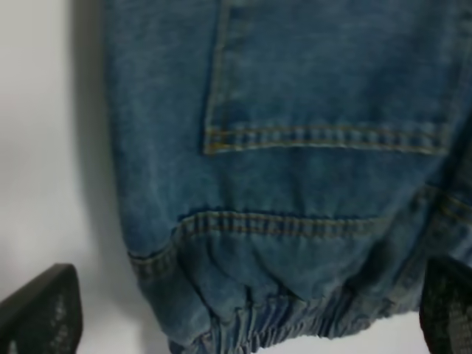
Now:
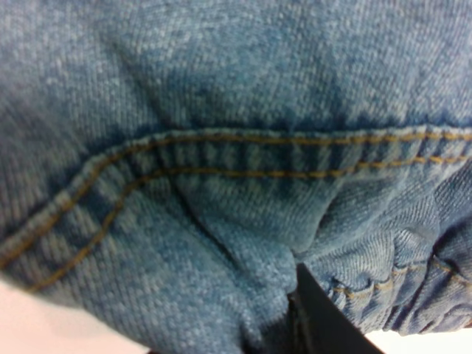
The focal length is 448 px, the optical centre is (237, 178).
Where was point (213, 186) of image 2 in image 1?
[253, 239]
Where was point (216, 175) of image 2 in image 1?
[254, 234]
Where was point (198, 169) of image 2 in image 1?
[246, 231]
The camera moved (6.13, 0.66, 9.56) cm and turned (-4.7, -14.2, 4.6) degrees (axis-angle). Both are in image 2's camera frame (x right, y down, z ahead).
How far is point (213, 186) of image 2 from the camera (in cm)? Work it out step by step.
Match in image 1: (253, 239)
Lens distortion: small
With the camera's turn undone = (253, 239) rotated by (4.7, 14.2, -4.6) degrees = (371, 197)
Parallax in x = 371 - 213 = 158 px
Pixels from centre = 371 - 237 = 134 px
Depth = (focal length · move right - pixels from centre · move ahead) / parallax = (448 · 6.13 - 134 · 9.56) / 158 = (2746.24 - 1281.04) / 158 = 1465.2 / 158 = 9.3 cm
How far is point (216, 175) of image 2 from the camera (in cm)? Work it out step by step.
Match in image 1: (254, 234)
Lens distortion: small
With the camera's turn undone = (254, 234) rotated by (4.7, 14.2, -4.6) degrees = (371, 192)
Parallax in x = 371 - 216 = 155 px
Pixels from centre = 371 - 237 = 134 px
Depth = (focal length · move right - pixels from centre · move ahead) / parallax = (448 · 6.13 - 134 · 9.56) / 155 = (2746.24 - 1281.04) / 155 = 1465.2 / 155 = 9.5 cm
